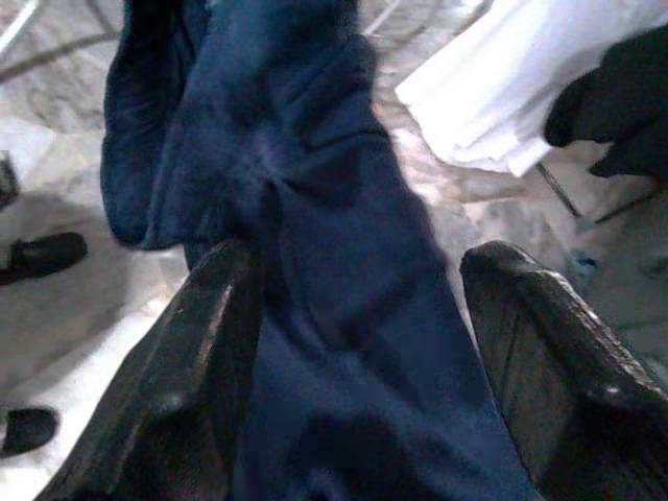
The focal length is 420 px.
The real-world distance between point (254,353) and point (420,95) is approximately 0.982 meters.
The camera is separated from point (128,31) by 0.149 meters.
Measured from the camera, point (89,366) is 0.738 meters away.
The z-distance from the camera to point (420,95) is 0.971 meters.
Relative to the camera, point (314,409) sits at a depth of 0.115 meters.
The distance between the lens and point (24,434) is 0.653 meters.
